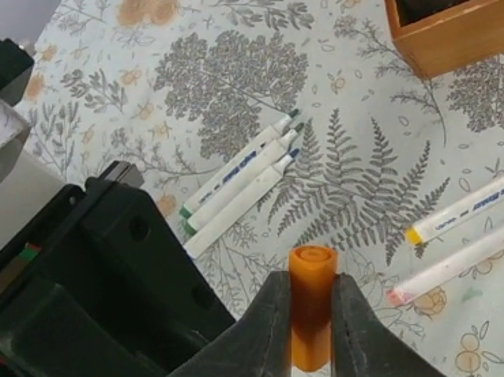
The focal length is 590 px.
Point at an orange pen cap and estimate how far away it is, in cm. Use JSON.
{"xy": [311, 302], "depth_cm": 14.4}
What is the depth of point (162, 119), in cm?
47.5
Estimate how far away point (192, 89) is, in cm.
46.7
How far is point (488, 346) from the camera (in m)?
0.304
